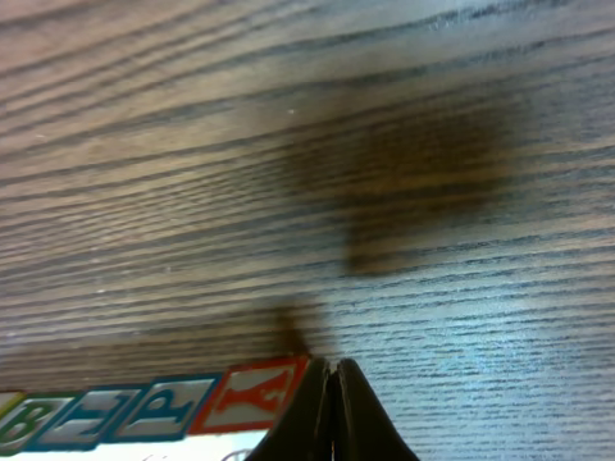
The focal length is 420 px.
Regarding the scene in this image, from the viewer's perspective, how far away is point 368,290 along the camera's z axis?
0.12 metres

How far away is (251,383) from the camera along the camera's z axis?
0.12 metres

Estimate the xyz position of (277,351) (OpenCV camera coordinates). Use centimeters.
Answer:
(-0.9, 3.8, 13.1)

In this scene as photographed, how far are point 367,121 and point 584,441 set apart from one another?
0.366 feet

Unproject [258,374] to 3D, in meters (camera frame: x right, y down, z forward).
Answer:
(-0.015, 0.044, 0.128)

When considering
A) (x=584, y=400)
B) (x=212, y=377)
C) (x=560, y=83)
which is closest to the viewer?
(x=560, y=83)

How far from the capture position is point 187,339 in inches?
5.45

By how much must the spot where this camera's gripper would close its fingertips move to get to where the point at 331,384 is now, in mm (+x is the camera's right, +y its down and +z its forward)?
(0, -3, -9)

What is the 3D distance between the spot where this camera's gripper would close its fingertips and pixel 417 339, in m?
0.04

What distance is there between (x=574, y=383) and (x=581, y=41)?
8.9cm

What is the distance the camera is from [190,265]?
0.13m

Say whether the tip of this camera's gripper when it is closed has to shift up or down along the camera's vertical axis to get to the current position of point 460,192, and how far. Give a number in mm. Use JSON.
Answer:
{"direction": "up", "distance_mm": 44}

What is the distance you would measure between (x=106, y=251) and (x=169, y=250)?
0.073 ft

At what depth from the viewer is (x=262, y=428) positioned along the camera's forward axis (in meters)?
0.10

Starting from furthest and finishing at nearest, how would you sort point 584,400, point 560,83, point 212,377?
point 212,377 > point 584,400 > point 560,83

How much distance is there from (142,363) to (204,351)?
25 mm

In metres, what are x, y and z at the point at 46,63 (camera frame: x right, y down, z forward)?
(-0.072, -0.046, 0.118)

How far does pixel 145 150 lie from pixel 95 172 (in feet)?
0.06

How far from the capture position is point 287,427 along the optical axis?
0.06 m

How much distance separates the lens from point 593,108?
0.09 m

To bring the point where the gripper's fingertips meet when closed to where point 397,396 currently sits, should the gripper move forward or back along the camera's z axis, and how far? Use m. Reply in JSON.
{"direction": "forward", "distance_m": 0.032}

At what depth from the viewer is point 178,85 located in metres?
0.11

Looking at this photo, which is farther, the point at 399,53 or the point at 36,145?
the point at 36,145

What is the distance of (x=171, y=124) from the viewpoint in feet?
0.38

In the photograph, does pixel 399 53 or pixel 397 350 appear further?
pixel 397 350

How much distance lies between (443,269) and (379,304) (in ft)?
0.07
